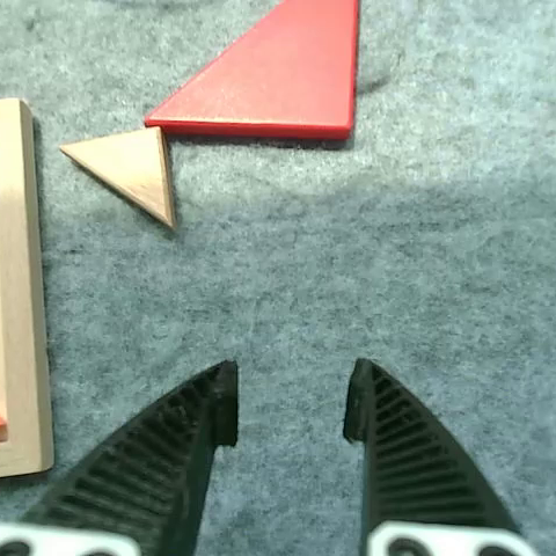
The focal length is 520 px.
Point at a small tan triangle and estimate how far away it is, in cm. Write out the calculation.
Location: (131, 166)
Edge pixels: (116, 189), (157, 127)
Size in the image = sqrt((157 - 116)^2 + (189 - 127)^2) = 74 px
True size: about 2.4 cm
Depth = focal length * true size / size in the image = 520 * 2.4 / 74 = 16.9 cm
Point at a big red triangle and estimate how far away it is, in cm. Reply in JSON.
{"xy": [279, 75], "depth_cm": 17.1}
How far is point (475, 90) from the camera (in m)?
0.177
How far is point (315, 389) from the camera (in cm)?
16.4
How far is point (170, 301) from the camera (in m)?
0.171
